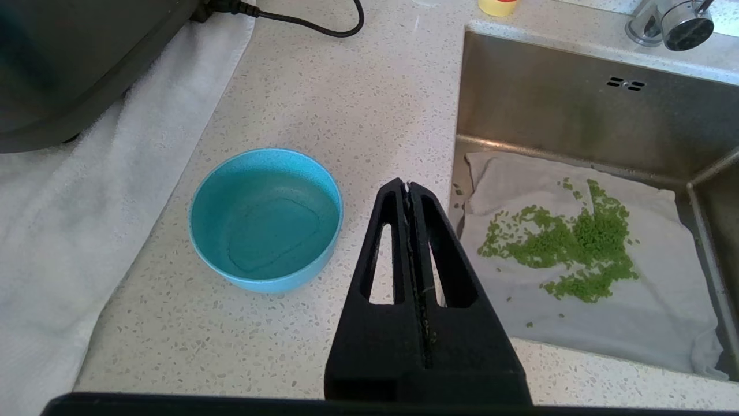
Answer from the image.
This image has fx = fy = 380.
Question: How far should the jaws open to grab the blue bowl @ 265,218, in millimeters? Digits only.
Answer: 111

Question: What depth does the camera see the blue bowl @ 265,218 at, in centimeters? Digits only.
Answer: 31.6

